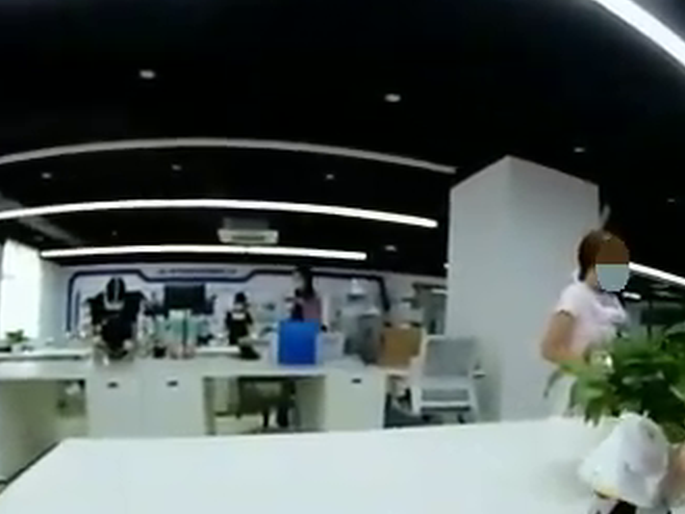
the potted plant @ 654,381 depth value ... 24 in
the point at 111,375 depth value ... 95 in
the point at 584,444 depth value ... 37 in
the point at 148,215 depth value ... 201 in
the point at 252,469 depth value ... 31 in
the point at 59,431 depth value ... 110 in
